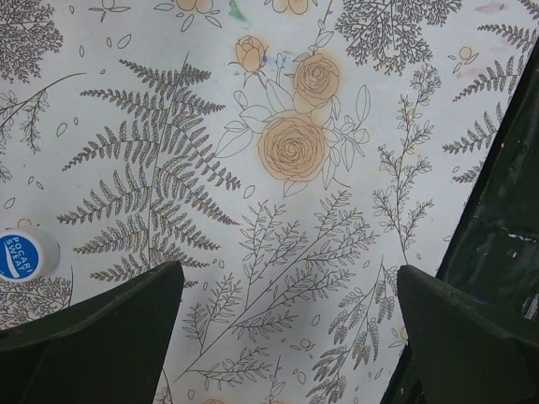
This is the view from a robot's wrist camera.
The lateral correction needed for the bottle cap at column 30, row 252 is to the left.
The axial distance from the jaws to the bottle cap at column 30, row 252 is 3.2 cm.
